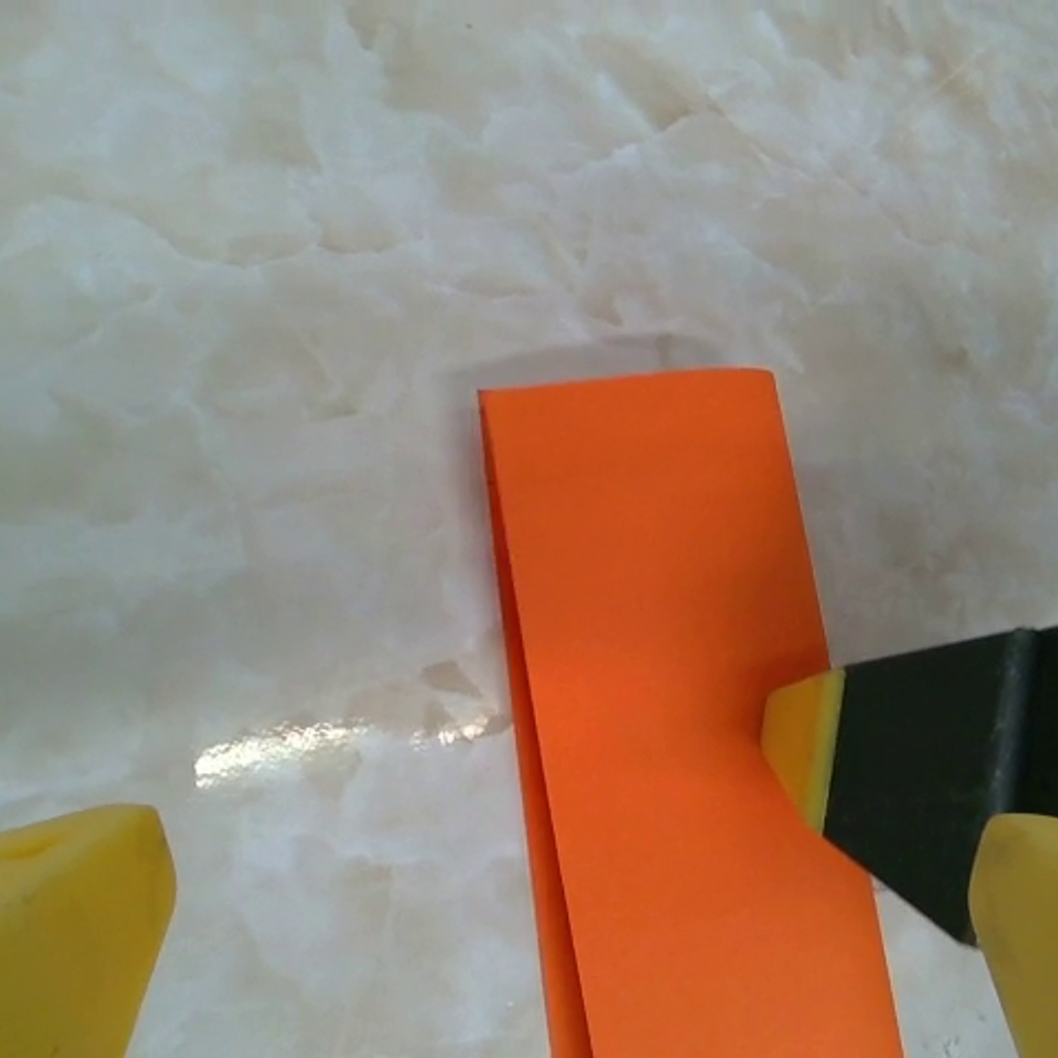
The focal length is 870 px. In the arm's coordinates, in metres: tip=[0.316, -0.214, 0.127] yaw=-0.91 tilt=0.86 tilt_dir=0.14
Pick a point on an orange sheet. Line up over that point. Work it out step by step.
Orange sheet: pixel (706, 926)
Where the gripper would land: (313, 809)
Error right in the picture ≈ 0.096 m
Error up in the picture ≈ -0.029 m
Picture right, in the arm's axes = (cos(yaw), sin(yaw)) = (cos(-0.91), sin(-0.91)) = (0.614, -0.790)
Picture up, in the arm's axes = (-sin(yaw), cos(yaw)) = (0.790, 0.614)
Move = error right × picture right + error up × picture up = 0.096 × (0.614, -0.790) + (-0.029) × (0.790, 0.614) = (0.036, -0.094) m
Goal = tip + move = (0.316, -0.214) + (0.036, -0.094) = (0.352, -0.308) m
Distance to move = √(0.036² + (-0.094)²) = 0.101 m
Lined up already (within 0.02 m)? 0.101 ≥ 0.02, so no
